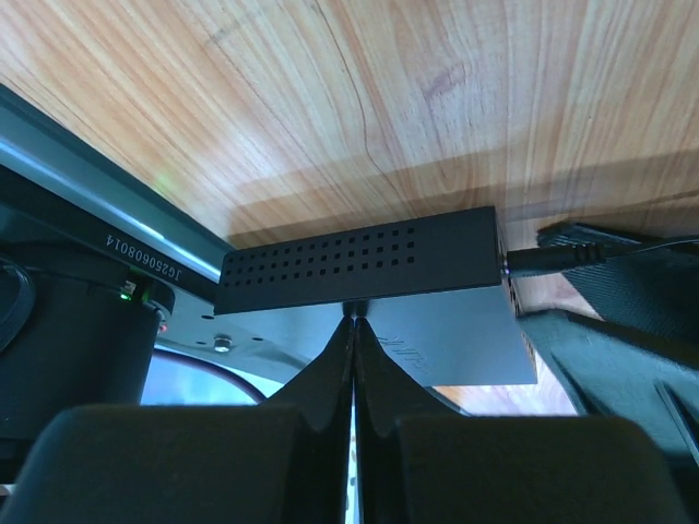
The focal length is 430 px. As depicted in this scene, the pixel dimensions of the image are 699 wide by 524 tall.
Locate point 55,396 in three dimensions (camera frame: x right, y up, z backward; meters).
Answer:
(-0.092, -0.040, -0.129)

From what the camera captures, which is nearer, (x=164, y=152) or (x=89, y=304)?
(x=164, y=152)

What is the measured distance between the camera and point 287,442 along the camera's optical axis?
32 millimetres

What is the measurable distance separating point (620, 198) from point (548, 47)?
0.060m

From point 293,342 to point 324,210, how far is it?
0.241 feet

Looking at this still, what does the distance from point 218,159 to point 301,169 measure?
0.071 ft

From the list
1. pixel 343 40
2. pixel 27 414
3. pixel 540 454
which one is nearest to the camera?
pixel 540 454

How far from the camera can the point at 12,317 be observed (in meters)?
0.132

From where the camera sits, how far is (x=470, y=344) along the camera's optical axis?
16.4 cm

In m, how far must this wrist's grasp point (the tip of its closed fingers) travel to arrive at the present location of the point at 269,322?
0.034

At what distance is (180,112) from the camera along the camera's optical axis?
9.6cm

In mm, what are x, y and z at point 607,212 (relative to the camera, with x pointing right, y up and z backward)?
(74, 16, -124)

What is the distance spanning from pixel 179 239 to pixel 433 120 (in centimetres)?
10.2

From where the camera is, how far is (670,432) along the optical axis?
0.120 meters

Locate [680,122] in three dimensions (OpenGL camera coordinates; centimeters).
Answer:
(7.0, 3.1, -9.1)

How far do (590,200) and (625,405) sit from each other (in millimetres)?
60

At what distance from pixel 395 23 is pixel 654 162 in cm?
7.5

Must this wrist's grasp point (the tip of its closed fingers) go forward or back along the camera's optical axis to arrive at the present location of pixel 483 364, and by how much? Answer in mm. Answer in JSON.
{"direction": "forward", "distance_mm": 38}

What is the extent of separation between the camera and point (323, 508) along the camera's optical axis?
0.057m

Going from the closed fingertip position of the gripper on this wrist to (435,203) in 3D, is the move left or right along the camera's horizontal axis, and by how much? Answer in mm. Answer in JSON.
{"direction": "right", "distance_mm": 24}

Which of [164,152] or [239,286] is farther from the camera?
[239,286]

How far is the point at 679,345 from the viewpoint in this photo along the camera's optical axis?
104 mm

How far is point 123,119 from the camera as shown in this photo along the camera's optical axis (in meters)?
0.099

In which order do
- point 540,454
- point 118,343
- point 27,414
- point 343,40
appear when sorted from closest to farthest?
point 540,454 < point 343,40 < point 27,414 < point 118,343

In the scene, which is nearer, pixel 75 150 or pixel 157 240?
pixel 75 150

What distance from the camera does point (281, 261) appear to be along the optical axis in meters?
0.150

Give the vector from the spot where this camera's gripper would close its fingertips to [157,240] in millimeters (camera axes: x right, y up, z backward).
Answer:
(-70, 29, -3)
